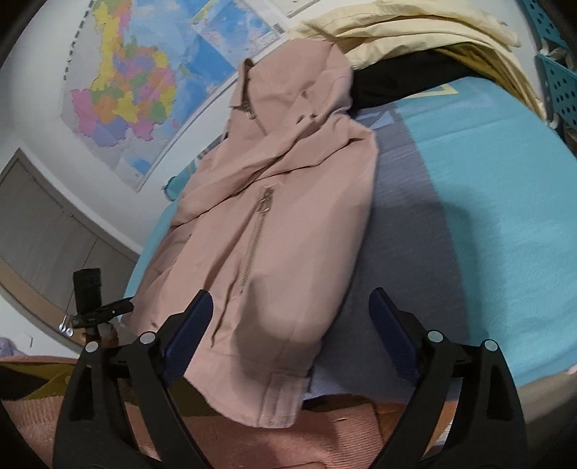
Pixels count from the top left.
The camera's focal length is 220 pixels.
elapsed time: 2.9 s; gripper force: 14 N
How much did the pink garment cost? The photo doesn't show what the garment cost, so I can't tell.
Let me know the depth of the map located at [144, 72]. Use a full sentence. The map located at [144, 72] has a depth from the camera of 41.6 cm.
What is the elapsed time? 2.9 s
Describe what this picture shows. A pink zippered garment is spread out on a blue and grey surface in front of a black gripper, with other fabric behind it and a colourful map on the wall.
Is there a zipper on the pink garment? Yes, there is.
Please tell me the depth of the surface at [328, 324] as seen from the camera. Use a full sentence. The surface at [328, 324] appears at a camera distance of 12.8 cm.
